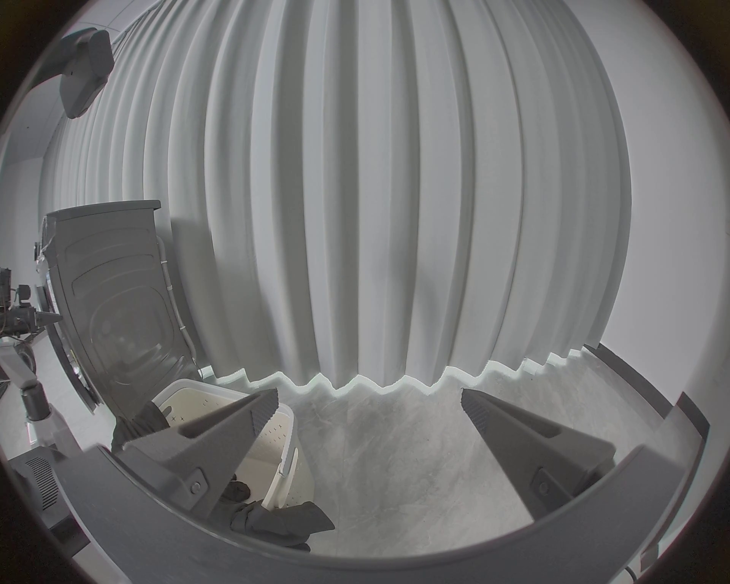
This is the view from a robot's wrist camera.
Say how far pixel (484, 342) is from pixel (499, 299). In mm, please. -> 203 millimetres
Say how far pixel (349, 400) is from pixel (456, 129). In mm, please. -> 1066 millimetres
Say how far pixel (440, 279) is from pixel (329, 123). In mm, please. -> 621 millimetres
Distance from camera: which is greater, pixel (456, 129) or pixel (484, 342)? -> Pixel (484, 342)
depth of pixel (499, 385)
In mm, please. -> 773 millimetres
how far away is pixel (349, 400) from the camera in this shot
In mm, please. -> 767 millimetres
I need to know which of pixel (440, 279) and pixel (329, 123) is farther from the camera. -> Pixel (440, 279)
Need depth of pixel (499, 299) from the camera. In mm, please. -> 684 millimetres
